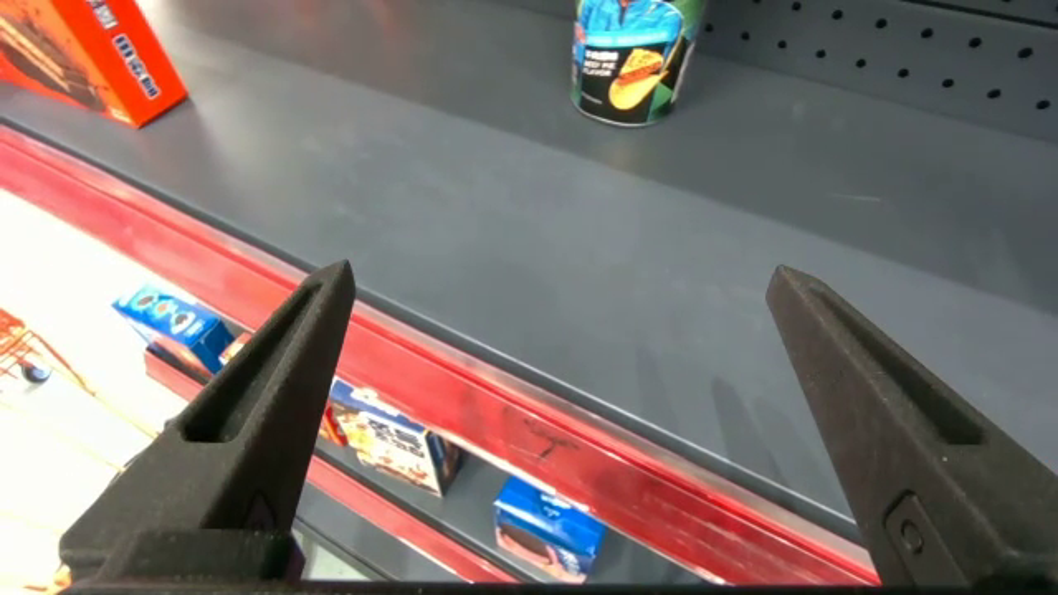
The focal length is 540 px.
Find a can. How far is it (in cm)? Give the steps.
Pixel: (633, 33)
Edge pixels: (574, 62), (686, 62)
Apparent size = 686 - 574 = 112 px
Real size ≈ 6.7 cm
Depth = focal length * real size / apparent size = 540 * 6.7 / 112 = 32.3 cm
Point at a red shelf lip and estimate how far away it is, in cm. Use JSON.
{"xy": [706, 523], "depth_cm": 20.8}
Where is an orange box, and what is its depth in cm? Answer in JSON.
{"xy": [83, 55], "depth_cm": 28.8}
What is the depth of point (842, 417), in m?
0.095
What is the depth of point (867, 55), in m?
0.358
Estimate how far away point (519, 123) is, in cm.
35.7
